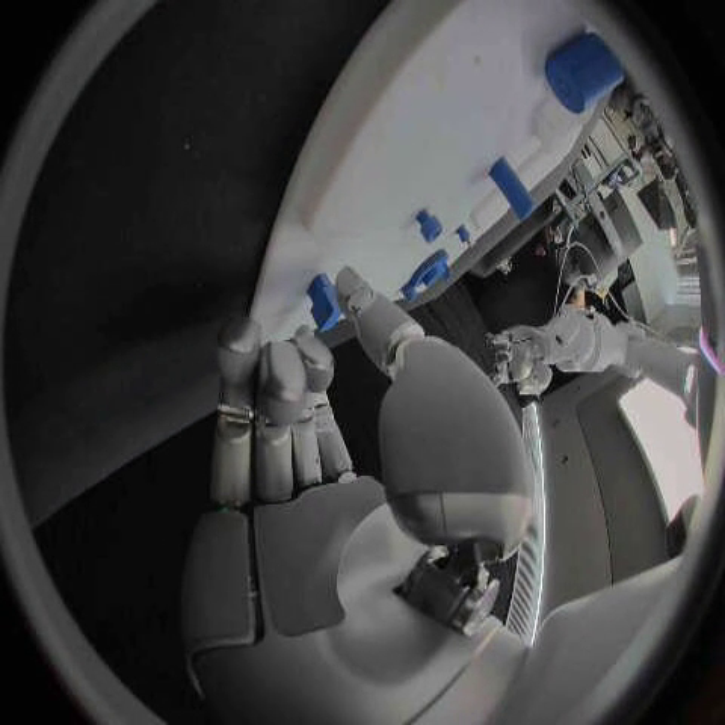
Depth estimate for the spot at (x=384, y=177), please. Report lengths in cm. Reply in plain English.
The camera sees the spot at (x=384, y=177) at a depth of 6.7 centimeters.
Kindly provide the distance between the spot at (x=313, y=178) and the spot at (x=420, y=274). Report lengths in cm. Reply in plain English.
As the crow flies, the spot at (x=313, y=178) to the spot at (x=420, y=274) is 22.0 centimeters.
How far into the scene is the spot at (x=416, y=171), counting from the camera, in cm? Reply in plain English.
The z-distance from the camera to the spot at (x=416, y=171) is 7.3 centimeters.
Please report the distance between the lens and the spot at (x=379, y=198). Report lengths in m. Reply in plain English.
The estimated depth of the spot at (x=379, y=198) from the camera is 0.078 meters.
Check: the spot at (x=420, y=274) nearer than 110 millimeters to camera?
no
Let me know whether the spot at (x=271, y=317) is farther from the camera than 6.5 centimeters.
yes
